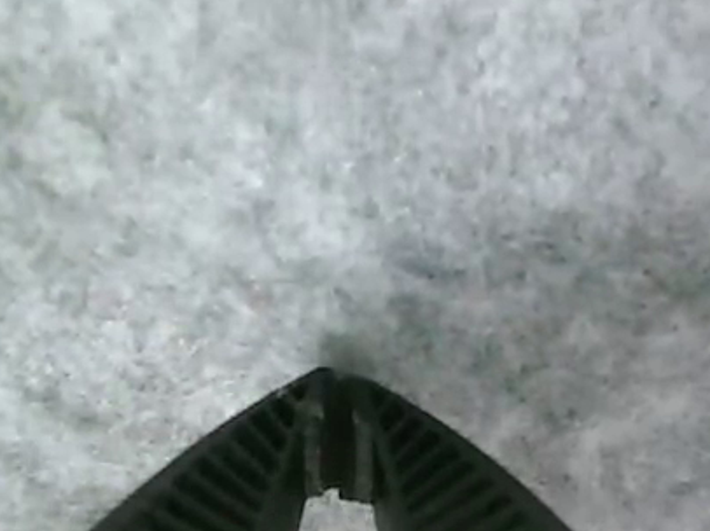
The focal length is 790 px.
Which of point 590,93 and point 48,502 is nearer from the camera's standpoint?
point 590,93

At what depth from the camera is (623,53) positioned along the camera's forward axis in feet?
0.333

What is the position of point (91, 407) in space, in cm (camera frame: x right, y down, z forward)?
(-4.2, 2.3, 12.8)

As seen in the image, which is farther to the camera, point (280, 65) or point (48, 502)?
point (48, 502)

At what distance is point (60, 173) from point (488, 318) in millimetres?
64

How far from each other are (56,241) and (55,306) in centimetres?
1.1

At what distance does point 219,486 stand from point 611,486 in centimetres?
6.5

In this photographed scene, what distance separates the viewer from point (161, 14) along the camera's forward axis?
10.3cm

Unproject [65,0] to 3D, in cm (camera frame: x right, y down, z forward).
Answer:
(-3.7, -3.4, 10.3)

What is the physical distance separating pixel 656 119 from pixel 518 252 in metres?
0.026

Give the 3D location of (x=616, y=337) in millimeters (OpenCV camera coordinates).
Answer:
(39, 11, 117)

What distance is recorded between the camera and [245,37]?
0.338 feet

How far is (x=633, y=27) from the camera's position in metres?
0.100

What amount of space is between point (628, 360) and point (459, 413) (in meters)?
0.027

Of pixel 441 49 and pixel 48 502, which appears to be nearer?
pixel 441 49

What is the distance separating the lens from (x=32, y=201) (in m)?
0.114

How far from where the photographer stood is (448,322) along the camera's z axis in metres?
0.118

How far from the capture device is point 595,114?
4.12 inches

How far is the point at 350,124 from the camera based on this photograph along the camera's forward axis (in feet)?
0.350

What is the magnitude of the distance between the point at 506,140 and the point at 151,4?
0.162ft

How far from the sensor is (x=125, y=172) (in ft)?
0.366
